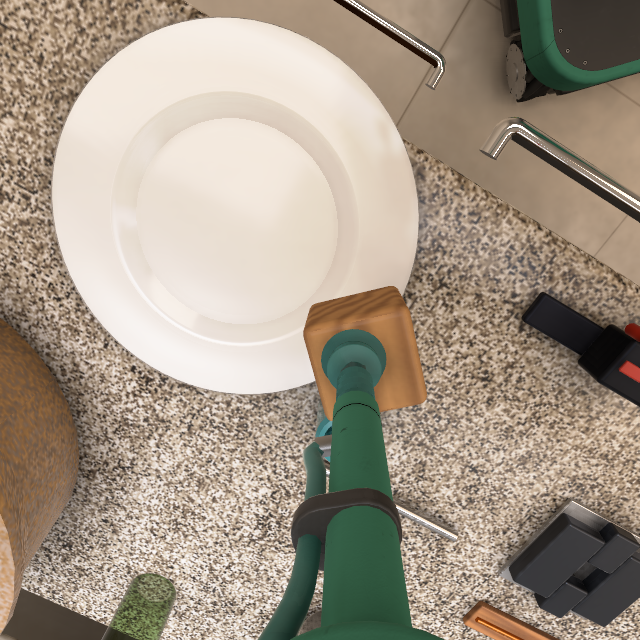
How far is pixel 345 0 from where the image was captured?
0.560 m

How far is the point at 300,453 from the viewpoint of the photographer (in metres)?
0.463

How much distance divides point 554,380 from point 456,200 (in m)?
0.190

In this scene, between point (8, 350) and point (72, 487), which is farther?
point (72, 487)

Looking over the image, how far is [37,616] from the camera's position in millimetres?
1214

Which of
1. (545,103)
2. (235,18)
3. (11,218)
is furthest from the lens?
(545,103)

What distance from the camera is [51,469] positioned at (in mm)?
418

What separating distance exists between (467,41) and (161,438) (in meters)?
1.143

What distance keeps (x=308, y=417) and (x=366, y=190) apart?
22.2 centimetres

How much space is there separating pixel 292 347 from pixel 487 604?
0.377m

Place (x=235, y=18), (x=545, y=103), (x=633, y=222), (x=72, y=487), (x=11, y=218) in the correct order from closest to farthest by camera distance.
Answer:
(x=235, y=18), (x=11, y=218), (x=72, y=487), (x=545, y=103), (x=633, y=222)

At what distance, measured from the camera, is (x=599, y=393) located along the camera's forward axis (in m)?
0.420

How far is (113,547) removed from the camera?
52.2cm

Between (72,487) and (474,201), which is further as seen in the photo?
(72,487)

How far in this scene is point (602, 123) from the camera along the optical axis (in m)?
1.147

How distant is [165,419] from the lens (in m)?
0.459

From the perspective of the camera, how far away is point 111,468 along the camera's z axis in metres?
0.484

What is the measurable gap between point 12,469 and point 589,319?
49.0cm

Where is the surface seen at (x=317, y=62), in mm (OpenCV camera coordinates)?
(-2, -185, 328)

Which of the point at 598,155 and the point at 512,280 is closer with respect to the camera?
the point at 512,280

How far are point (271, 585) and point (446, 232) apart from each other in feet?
1.430

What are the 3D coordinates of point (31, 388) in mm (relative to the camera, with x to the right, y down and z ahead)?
(-259, 62, 411)

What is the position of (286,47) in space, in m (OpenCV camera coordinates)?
(-0.024, -0.194, 0.326)
